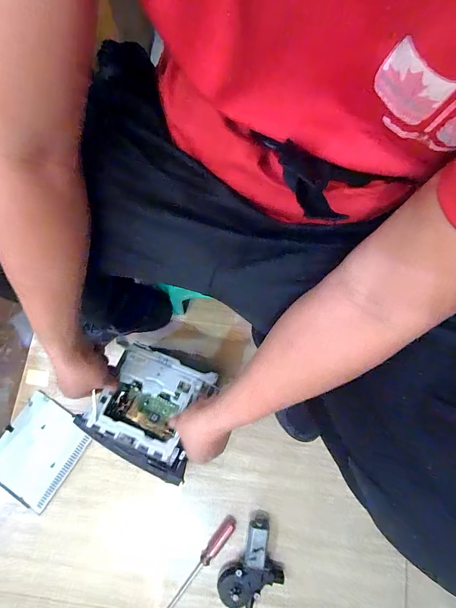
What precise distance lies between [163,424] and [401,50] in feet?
2.086

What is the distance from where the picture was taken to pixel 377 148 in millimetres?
254

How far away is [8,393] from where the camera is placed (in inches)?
26.41

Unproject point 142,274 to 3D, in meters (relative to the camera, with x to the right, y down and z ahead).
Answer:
(-0.108, -0.037, 0.409)

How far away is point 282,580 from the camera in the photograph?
587 mm

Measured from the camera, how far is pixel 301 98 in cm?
24.3

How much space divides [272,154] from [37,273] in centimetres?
24.6

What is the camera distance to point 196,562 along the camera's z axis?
0.611 m

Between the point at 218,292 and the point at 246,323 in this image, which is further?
the point at 246,323

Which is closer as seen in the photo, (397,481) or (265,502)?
(397,481)

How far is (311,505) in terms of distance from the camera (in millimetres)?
643

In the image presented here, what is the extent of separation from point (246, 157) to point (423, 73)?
156mm

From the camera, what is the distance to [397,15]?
0.160 m

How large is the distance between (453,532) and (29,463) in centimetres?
70.1

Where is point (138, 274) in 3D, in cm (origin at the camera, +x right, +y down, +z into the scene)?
(-11.3, -3.7, 41.0)

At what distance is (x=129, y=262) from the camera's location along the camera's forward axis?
0.401m

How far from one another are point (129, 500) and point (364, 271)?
0.652 meters

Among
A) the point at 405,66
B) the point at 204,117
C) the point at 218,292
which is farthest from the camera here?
the point at 218,292

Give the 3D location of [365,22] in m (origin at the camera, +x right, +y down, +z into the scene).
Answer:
(0.071, -0.145, 0.170)

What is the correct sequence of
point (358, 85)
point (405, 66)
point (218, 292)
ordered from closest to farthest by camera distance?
point (405, 66), point (358, 85), point (218, 292)

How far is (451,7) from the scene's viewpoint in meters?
0.145

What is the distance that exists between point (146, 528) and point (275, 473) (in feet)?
0.899

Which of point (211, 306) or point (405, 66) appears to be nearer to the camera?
point (405, 66)
